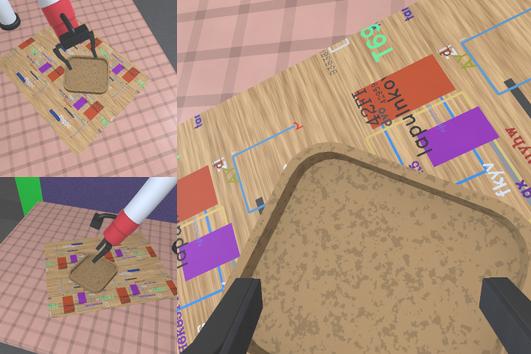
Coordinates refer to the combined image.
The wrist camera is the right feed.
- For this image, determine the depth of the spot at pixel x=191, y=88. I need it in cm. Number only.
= 26.9
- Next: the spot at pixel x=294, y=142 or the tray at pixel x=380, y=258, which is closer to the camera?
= tray at pixel x=380, y=258
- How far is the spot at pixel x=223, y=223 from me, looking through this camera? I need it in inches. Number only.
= 8.8
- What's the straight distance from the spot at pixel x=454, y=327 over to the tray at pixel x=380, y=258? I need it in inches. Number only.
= 2.1
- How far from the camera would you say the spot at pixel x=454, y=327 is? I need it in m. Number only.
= 0.176
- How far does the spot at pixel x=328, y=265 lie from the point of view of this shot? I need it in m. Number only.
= 0.198
